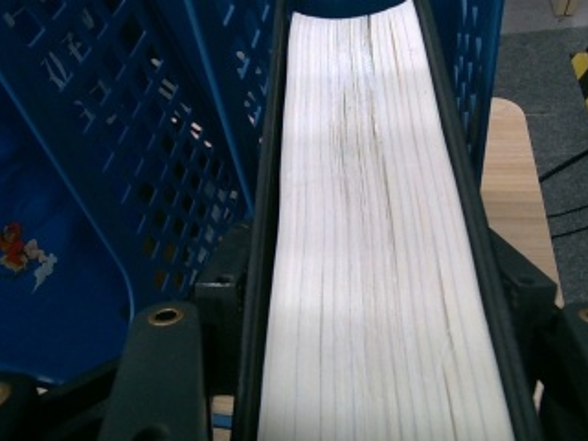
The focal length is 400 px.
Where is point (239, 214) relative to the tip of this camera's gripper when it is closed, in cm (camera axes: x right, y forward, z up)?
(-6.1, 22.6, 1.4)

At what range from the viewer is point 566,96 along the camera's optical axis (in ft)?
3.546

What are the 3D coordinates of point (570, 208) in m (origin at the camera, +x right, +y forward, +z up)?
(0.664, 0.909, 0.029)

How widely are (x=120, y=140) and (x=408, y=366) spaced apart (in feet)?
0.605

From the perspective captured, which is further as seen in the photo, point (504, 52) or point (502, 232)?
point (504, 52)

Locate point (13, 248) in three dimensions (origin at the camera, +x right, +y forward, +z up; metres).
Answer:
(-0.129, 0.191, -0.013)

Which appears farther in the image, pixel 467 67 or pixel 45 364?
pixel 45 364

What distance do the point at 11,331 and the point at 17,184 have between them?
0.069m

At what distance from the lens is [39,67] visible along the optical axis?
6.40 inches

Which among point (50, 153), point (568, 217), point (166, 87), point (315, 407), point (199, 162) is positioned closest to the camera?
point (315, 407)

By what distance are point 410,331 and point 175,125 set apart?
8.51 inches

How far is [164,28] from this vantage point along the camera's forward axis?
0.231 m

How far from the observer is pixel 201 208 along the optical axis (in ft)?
0.936

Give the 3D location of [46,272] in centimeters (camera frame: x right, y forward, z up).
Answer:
(-12.4, 20.7, -2.6)

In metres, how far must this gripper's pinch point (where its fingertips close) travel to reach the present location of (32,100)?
0.138

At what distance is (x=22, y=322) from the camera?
0.198 meters

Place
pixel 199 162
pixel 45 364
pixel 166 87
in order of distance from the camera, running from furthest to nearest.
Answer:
pixel 199 162, pixel 166 87, pixel 45 364

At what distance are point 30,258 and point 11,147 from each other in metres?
0.052

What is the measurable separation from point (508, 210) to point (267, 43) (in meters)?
0.226

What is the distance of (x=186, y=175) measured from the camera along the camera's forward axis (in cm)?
26.1

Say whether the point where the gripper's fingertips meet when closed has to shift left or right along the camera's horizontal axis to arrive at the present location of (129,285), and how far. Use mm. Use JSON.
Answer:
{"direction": "left", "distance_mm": 101}

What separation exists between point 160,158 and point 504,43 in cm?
137.6

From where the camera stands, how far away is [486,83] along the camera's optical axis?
10.3cm

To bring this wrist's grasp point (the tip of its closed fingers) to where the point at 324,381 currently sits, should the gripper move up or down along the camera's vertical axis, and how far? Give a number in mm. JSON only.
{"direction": "down", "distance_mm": 19}

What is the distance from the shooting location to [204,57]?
122 millimetres

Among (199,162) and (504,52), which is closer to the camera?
(199,162)

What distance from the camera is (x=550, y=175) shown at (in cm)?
96.2
